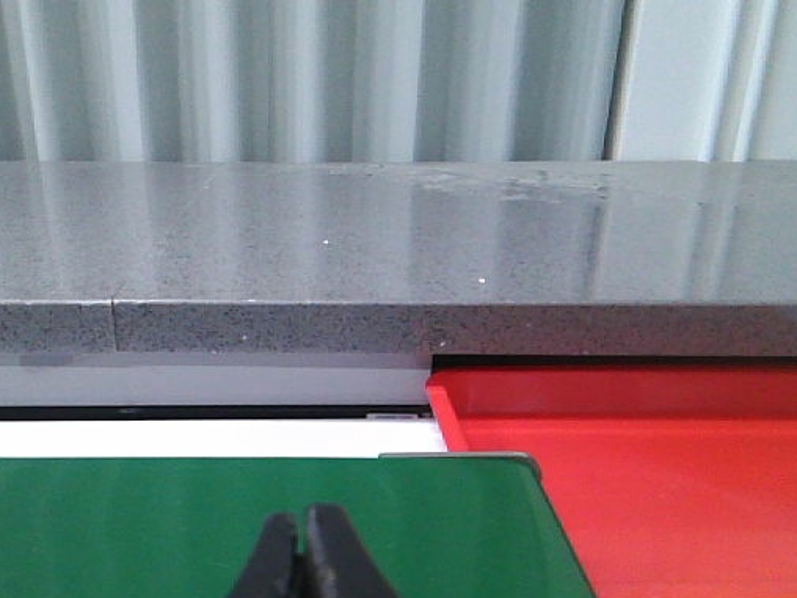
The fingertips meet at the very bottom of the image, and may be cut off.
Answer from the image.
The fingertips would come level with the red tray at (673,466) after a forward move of 33 cm.
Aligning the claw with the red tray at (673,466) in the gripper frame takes 24 cm to the right and 17 cm down.
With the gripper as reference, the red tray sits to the right.
